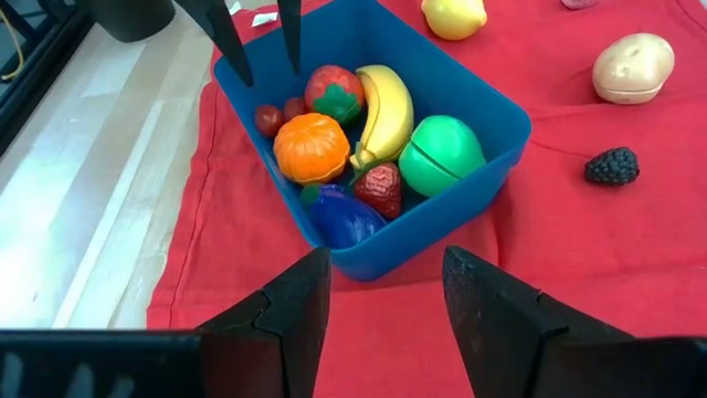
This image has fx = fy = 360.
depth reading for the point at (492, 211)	0.223 meters
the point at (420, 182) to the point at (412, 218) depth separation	0.046 meters
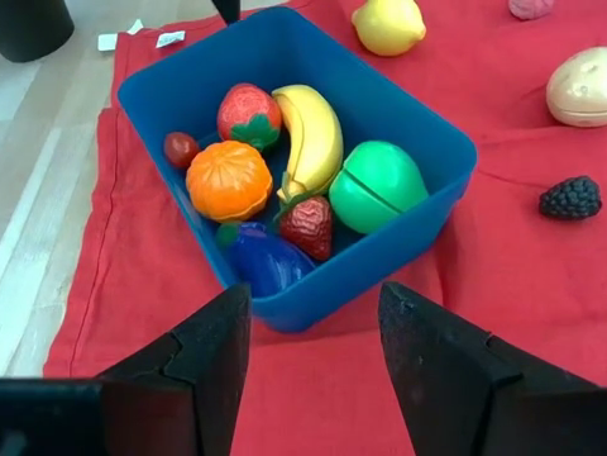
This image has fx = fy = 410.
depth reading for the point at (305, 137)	0.251 meters
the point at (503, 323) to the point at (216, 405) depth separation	0.135 meters
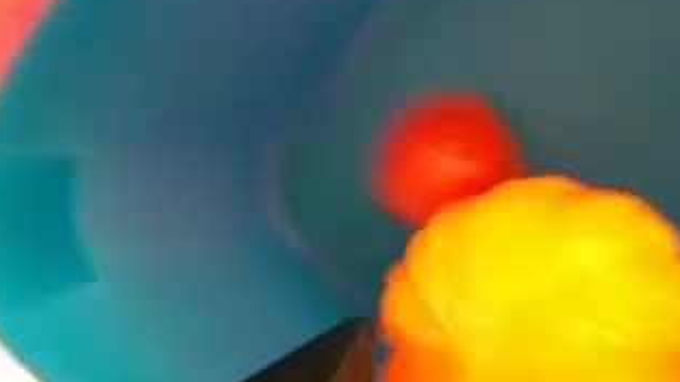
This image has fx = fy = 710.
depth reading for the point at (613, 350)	0.090 meters
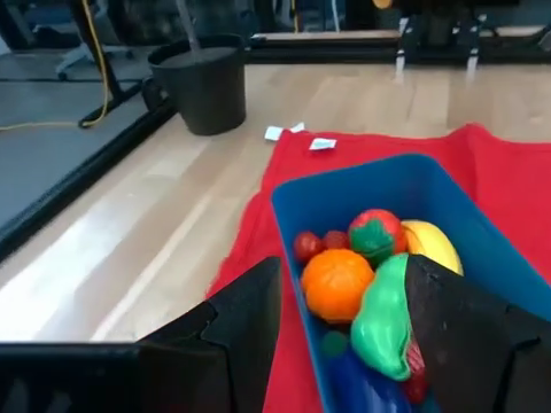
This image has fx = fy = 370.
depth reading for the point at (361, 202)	0.298 meters
